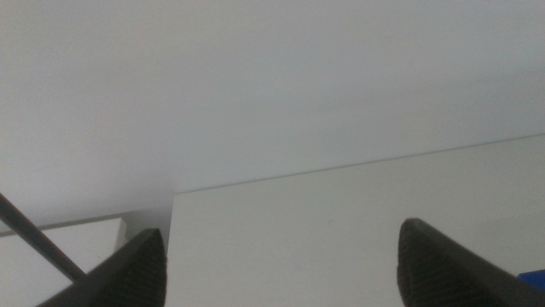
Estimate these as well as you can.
Sideways adjustment for the thin dark pole @ (12, 217)?
300 millimetres to the left

Would the gripper still be short of the thin dark pole @ (12, 217) after advancing 500 millimetres in the direction it points?
no

